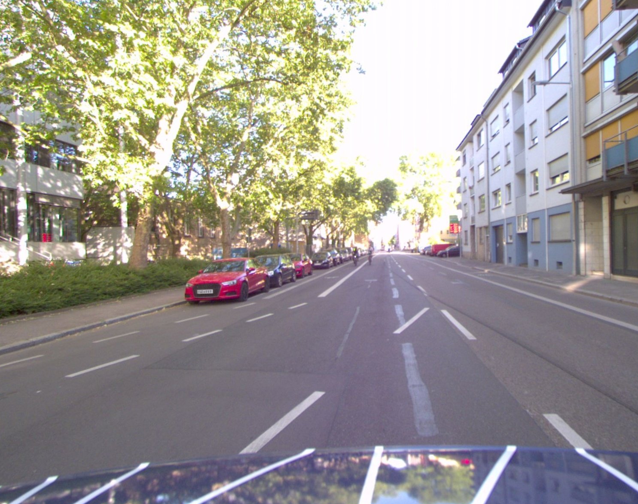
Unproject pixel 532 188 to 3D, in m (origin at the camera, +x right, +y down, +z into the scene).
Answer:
(12.69, -3.75, 21.25)

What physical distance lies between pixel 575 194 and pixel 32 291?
1887 centimetres

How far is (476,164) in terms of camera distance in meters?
35.0

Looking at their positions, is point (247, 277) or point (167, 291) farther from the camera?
point (167, 291)

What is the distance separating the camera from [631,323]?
7.44m

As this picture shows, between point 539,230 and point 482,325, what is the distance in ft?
52.2

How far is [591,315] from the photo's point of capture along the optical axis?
843 cm

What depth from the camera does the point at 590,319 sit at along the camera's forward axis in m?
7.94

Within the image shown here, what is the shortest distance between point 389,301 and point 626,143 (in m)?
10.3

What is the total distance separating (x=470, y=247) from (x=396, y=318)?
32.7 meters

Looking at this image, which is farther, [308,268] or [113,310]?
[308,268]

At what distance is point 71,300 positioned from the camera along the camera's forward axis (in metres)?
12.2

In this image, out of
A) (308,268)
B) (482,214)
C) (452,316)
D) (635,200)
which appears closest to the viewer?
(452,316)

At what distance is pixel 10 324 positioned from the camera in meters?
10.4

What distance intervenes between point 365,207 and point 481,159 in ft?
101

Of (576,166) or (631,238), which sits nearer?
(631,238)

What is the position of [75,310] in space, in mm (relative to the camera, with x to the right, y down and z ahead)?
(-6589, 1642, 12199)

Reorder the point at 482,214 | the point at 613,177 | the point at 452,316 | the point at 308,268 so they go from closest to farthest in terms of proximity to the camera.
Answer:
the point at 452,316
the point at 613,177
the point at 308,268
the point at 482,214

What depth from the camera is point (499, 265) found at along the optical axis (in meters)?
27.2

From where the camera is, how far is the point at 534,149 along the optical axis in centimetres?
2067

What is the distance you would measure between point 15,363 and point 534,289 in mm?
14681

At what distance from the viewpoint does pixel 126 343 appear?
27.6 feet

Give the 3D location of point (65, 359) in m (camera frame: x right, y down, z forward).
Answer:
(-4.24, 1.85, 7.57)
